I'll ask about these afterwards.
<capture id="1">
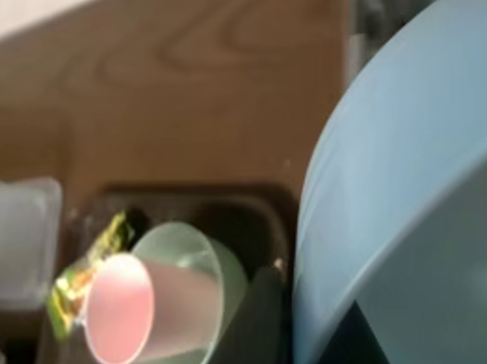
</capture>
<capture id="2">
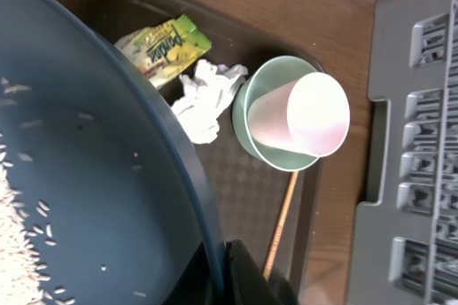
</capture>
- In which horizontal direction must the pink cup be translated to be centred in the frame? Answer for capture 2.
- Left
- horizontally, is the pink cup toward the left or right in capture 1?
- Left
